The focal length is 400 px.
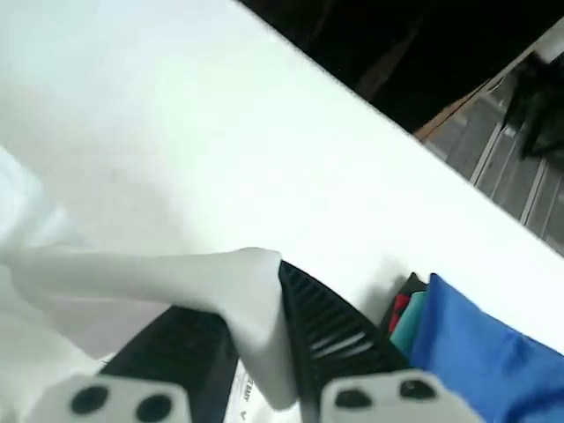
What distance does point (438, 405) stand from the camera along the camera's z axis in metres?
0.072

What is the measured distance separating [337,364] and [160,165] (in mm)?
308

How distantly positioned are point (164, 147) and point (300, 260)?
0.533ft

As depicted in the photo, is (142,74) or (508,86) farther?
(508,86)

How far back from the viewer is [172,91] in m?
0.393

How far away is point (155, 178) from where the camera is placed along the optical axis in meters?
0.351

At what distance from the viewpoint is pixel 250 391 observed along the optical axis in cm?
30.1

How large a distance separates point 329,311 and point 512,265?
409mm

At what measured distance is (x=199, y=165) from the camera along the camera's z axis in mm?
369

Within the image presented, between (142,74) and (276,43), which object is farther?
(276,43)

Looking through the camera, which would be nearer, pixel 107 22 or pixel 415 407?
pixel 415 407

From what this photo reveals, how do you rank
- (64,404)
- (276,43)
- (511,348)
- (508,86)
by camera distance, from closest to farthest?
(64,404)
(511,348)
(276,43)
(508,86)

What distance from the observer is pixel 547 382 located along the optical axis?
1.013ft

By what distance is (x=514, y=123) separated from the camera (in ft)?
6.599

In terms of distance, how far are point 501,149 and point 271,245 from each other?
6.167 ft

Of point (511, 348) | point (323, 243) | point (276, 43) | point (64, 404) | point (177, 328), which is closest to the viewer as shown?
point (64, 404)

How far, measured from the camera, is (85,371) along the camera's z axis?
0.277 meters

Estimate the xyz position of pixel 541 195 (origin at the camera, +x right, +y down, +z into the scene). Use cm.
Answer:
(116.7, -7.7, 185.0)

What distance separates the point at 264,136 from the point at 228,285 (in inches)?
12.00

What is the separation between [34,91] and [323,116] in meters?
0.278

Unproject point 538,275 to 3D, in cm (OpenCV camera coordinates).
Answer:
(27.9, 7.1, 44.7)

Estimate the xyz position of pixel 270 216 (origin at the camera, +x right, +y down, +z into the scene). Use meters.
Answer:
(-0.018, 0.004, 0.370)

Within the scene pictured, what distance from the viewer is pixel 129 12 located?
0.418 metres
